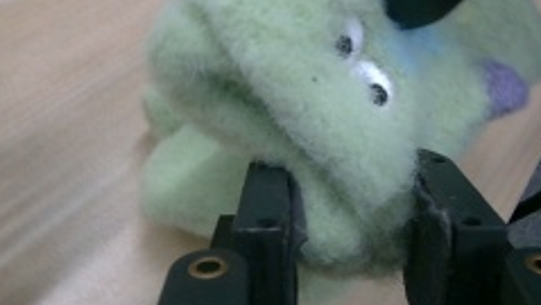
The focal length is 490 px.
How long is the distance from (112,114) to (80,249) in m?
0.047

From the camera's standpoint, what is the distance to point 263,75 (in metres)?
0.088

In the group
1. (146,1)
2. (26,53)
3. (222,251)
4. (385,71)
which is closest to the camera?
(222,251)

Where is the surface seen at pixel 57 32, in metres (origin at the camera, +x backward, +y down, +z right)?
(-0.179, -0.042, -0.075)

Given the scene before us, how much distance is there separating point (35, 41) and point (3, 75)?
0.018 m

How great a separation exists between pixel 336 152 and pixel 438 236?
2.5 centimetres

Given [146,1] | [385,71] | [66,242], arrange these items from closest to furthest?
[385,71]
[66,242]
[146,1]

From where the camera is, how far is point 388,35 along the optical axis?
0.096 meters

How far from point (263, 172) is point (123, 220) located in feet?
0.248

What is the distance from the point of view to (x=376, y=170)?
0.093 meters

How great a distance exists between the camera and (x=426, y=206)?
0.079m

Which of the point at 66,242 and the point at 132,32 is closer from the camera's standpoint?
the point at 66,242

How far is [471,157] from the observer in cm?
19.4

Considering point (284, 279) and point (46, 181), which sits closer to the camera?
point (284, 279)

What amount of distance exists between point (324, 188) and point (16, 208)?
3.82 inches

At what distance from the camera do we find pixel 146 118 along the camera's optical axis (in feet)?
0.545

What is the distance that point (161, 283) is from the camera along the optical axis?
14.1cm

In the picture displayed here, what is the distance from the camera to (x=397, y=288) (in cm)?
15.6

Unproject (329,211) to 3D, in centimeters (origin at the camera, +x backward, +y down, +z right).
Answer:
(-9.2, 1.1, 1.1)

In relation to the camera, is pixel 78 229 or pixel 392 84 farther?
pixel 78 229

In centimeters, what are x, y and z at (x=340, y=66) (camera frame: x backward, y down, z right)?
(-9.2, -1.6, 1.3)

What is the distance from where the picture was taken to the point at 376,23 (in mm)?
95

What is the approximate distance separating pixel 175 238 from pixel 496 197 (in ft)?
0.402
